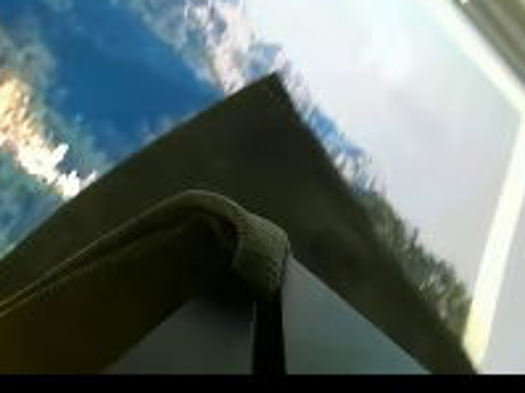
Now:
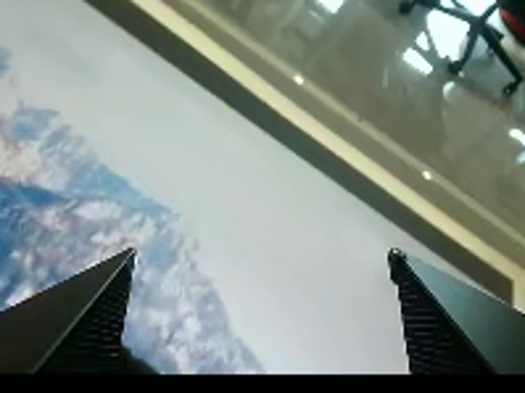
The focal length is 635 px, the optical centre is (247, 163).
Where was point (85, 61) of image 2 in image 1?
out of view
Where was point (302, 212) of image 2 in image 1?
[416, 21]
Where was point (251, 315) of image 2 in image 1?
[371, 100]
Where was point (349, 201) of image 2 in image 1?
[453, 19]
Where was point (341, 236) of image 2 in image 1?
[443, 48]
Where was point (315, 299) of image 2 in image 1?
[417, 97]
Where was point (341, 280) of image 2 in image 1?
[439, 86]
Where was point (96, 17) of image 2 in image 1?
out of view
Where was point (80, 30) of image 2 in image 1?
out of view
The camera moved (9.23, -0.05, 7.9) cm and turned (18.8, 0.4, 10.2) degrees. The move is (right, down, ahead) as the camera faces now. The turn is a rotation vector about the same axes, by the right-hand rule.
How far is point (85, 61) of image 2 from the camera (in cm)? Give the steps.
In image 1: out of view, so can't triangulate
Depth by eye ≈ 47.5 cm
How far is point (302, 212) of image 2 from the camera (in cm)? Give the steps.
In image 1: (416, 21)
Lens distortion: small
With the camera's turn undone = (416, 21) rotated by (-18.8, -0.4, -10.2) degrees = (398, 204)
Shift in x = 398 − 302 = 96 px
Pixels from centre = 398 − 247 = 151 px
Depth = (focal length × move right − pixels from centre × move ahead) / shift = (635 × 9.23 − 151 × 7.9) / 96 = (5861.05 − 1192.9) / 96 = 4668.15 / 96 = 48.6 cm
